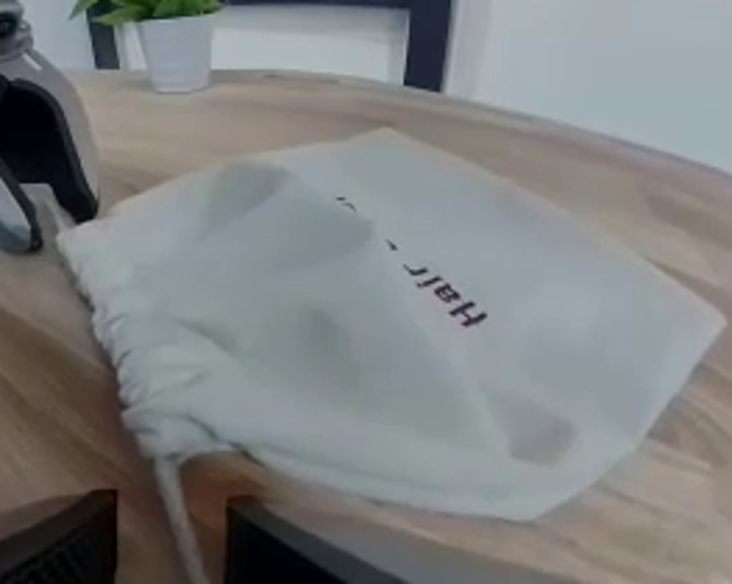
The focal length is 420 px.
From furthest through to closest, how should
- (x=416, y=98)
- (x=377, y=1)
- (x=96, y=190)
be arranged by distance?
1. (x=377, y=1)
2. (x=416, y=98)
3. (x=96, y=190)

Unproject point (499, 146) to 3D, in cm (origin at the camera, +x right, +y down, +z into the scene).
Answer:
(13.1, -13.5, 41.4)

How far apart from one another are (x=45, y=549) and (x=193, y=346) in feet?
0.28

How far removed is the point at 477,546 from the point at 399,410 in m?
0.05

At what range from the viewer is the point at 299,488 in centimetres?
12.4

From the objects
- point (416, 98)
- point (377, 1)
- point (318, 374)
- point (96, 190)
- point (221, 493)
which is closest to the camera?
point (221, 493)

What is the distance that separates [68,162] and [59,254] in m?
0.06

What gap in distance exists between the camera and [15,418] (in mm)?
106

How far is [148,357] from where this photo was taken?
12.9cm

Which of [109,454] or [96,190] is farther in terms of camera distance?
[96,190]

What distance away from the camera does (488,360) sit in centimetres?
17.1

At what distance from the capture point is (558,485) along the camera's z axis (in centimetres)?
13.1

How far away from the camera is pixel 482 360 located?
170 millimetres

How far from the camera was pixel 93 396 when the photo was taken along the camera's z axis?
0.12 meters

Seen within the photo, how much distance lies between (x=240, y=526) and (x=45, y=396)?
0.292 feet

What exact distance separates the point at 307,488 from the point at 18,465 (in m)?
0.09

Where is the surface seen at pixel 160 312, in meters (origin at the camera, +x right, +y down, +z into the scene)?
(-0.074, 0.008, 0.141)

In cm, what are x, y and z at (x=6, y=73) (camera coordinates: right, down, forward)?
(-18.7, -13.0, 16.0)

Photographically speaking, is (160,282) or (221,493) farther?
(160,282)

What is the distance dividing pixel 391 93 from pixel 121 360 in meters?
0.52

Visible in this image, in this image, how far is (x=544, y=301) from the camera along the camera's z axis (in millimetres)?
201

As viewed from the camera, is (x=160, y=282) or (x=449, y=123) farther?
(x=449, y=123)

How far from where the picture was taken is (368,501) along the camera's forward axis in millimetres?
131
